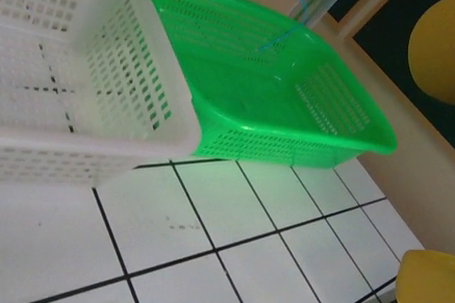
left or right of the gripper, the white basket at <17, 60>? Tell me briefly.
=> To bring the tool in line with the white basket at <17, 60>, nudge it left.
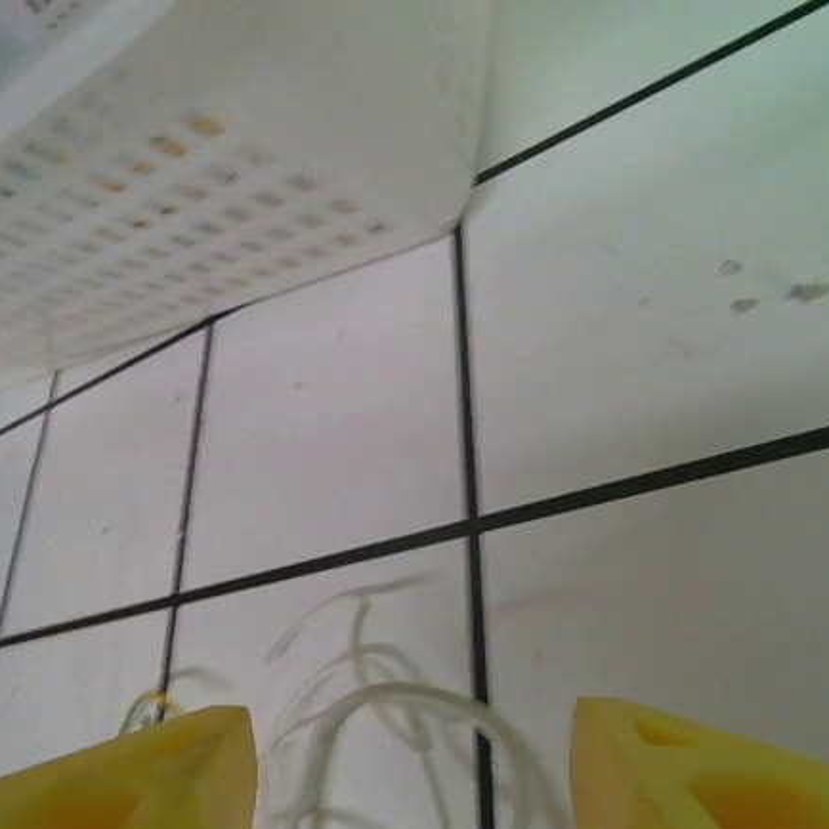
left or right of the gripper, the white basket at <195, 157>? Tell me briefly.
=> To bring the tool in line with the white basket at <195, 157>, nudge it left.
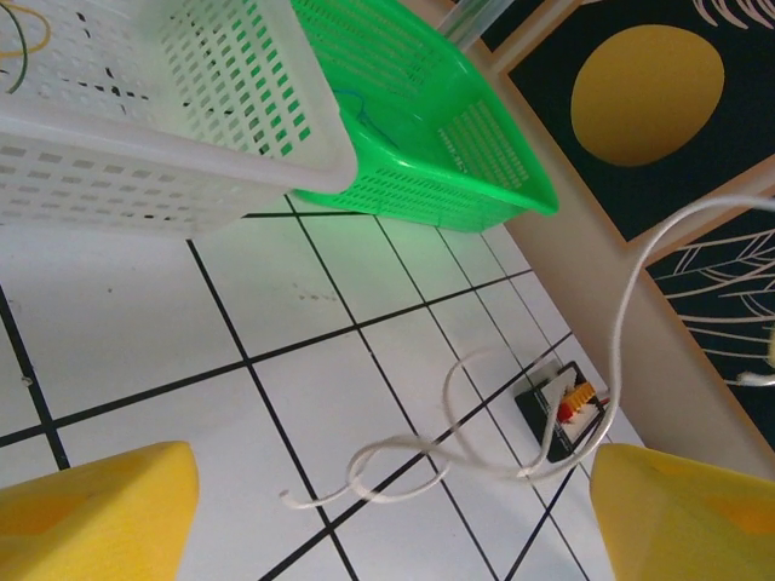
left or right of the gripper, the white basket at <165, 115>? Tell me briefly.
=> To bring the tool in line with the white basket at <165, 115>, nudge it left.
